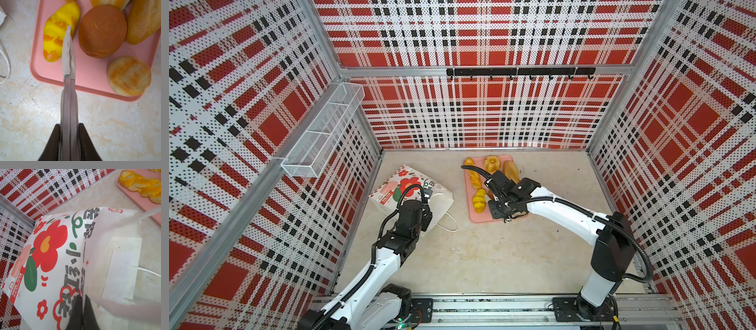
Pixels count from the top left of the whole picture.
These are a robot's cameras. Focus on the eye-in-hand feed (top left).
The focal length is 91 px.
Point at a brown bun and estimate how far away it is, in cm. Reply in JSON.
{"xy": [102, 30], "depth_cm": 15.9}
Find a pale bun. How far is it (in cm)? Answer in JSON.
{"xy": [128, 78], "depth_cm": 16.7}
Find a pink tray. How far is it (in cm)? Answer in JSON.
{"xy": [87, 78], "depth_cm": 21.6}
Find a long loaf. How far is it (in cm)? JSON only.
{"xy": [146, 21], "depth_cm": 16.2}
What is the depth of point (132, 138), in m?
0.225
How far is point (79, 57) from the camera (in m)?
0.213
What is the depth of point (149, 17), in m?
0.160
